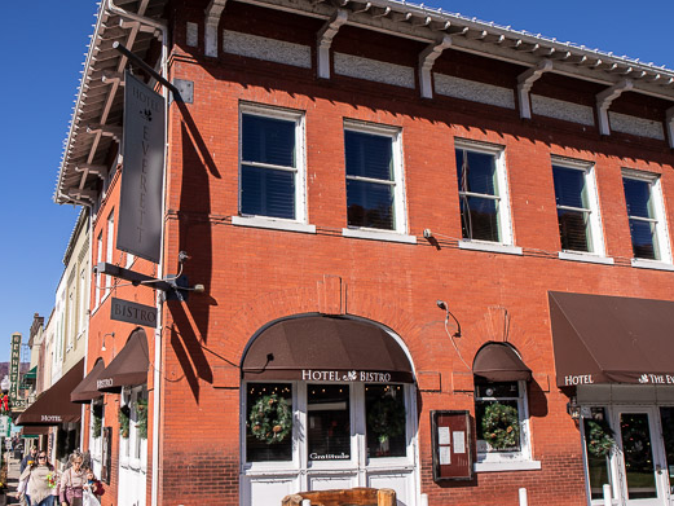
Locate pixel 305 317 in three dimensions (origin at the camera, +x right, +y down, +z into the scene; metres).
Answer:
(-0.52, 1.08, 11.46)

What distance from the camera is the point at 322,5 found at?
12126 mm

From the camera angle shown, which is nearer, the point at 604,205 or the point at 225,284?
the point at 225,284

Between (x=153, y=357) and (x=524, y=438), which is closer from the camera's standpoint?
(x=153, y=357)

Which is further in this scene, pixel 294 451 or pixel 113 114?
pixel 113 114

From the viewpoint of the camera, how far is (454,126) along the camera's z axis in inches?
543

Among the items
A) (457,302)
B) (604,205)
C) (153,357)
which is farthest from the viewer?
(604,205)

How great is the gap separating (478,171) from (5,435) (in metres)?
14.6

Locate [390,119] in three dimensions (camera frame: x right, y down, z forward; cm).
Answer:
(98, -250, 1314)

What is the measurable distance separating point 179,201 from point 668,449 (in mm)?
10801

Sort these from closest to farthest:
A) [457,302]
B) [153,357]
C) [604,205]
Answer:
1. [153,357]
2. [457,302]
3. [604,205]

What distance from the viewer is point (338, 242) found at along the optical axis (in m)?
12.0

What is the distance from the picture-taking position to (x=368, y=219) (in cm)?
1267

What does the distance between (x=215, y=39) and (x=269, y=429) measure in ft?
21.6

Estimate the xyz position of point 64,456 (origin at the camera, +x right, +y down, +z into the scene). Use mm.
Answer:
(-9822, 7317, 23995)

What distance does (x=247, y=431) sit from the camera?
10.7 meters

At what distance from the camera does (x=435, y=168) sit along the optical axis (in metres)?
13.4

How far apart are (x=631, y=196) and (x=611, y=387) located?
448 centimetres

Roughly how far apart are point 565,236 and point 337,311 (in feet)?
19.0

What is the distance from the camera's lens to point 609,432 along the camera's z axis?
13676mm

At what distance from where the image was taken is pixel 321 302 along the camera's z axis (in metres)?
11.6

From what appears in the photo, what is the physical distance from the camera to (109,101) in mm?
13843

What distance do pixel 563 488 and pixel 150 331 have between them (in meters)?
7.96
